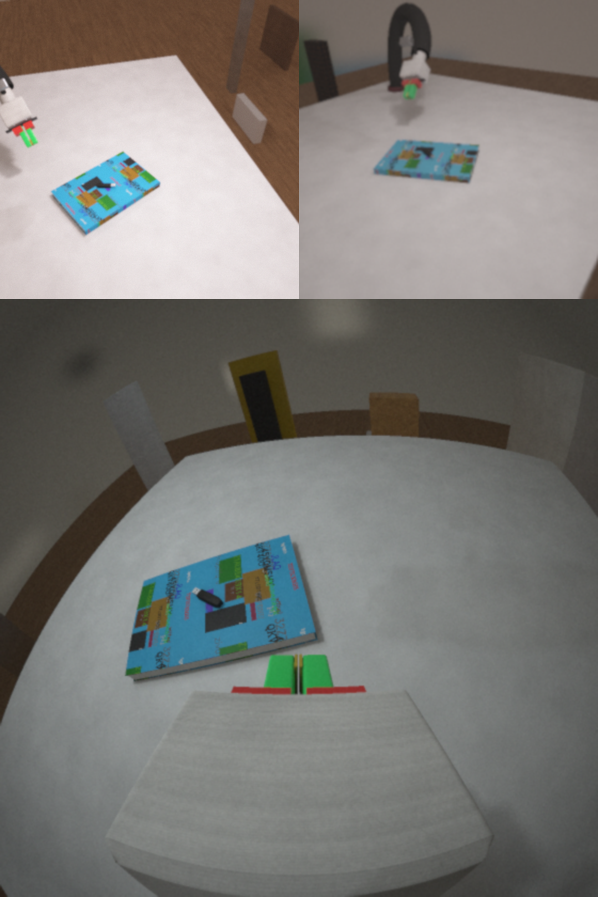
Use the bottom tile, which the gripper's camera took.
What's the distance to the spot at pixel (273, 553) from the camera position?
A. 61.9 centimetres
B. 36.6 centimetres
=> B. 36.6 centimetres
I wonder if the spot at pixel (502, 728) is further away from the camera than the book located at (229, 629).
A. No
B. Yes
=> A. No
What's the distance from my viewpoint to the plug located at (208, 598)?
A. 69.2 centimetres
B. 32.4 centimetres
C. 101.0 centimetres
D. 47.4 centimetres
=> B. 32.4 centimetres
Judging from the image, how far is the plug located at (208, 598) from the book located at (229, 629)?
A. 2.8 centimetres
B. 5.4 centimetres
C. 20.1 centimetres
D. 10.4 centimetres
=> B. 5.4 centimetres
please estimate depth for the spot at pixel (380, 405)
A. 190.1 centimetres
B. 105.5 centimetres
C. 58.5 centimetres
=> B. 105.5 centimetres
Depth reading at the spot at pixel (174, 652)?
A. 9.7 centimetres
B. 29.6 centimetres
C. 51.7 centimetres
D. 17.0 centimetres
=> B. 29.6 centimetres
